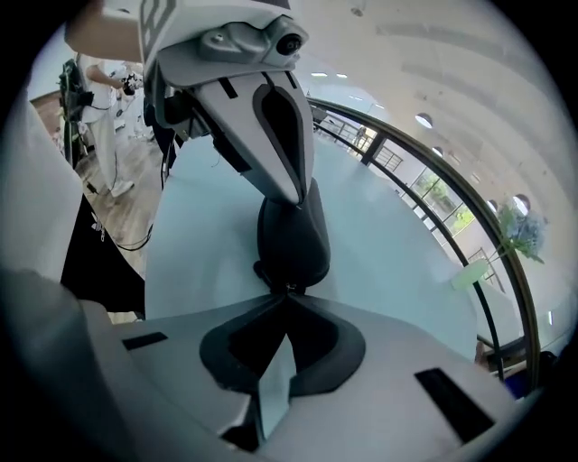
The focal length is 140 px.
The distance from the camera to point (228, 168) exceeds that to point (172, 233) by 10.6 centimetres.
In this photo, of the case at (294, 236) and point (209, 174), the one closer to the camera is the case at (294, 236).
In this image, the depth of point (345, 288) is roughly 14.4 centimetres.
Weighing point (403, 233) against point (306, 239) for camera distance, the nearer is point (306, 239).
